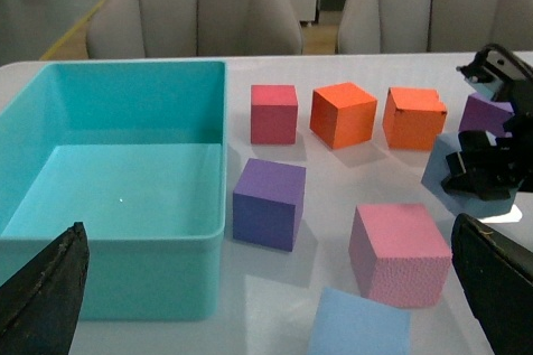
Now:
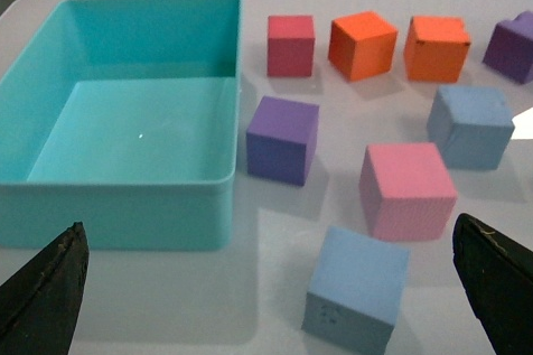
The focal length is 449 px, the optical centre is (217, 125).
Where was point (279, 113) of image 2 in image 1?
[266, 174]
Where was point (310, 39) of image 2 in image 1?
[293, 107]
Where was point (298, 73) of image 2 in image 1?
[281, 140]
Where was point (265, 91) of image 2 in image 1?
[250, 156]
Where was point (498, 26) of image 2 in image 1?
[471, 97]
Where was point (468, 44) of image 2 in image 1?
[445, 113]
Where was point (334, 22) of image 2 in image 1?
[315, 92]
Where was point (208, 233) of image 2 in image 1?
[194, 298]
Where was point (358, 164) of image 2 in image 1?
[347, 228]
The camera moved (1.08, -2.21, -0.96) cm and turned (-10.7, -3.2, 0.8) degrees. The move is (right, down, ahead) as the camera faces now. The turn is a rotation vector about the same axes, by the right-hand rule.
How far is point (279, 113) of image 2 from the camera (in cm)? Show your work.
Same point in image 1: (266, 174)
Lens distortion: small
With the camera's turn undone = (266, 174) rotated by (10.7, 3.2, -0.8) degrees = (292, 89)
Shift in y = 89 − 113 = -24 px
Pixels from centre = 89 − 125 = -36 px
Depth = (focal length × move down − pixels from centre × move ahead) / shift = (449 × (-2.21) − (-36) × (-0.96)) / (-24) = (-992.29 − 34.56) / (-24) = -1026.85 / (-24) = 42.8 cm
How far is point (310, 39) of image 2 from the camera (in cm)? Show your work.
Same point in image 1: (293, 107)
Lens distortion: small
With the camera's turn undone = (293, 107) rotated by (10.7, 3.2, -0.8) degrees = (321, 19)
Shift in y = 19 − 39 = -20 px
Pixels from centre = 19 − 125 = -106 px
Depth = (focal length × move down − pixels from centre × move ahead) / shift = (449 × (-2.21) − (-106) × (-0.96)) / (-20) = (-992.29 − 101.76) / (-20) = -1094.05 / (-20) = 54.7 cm
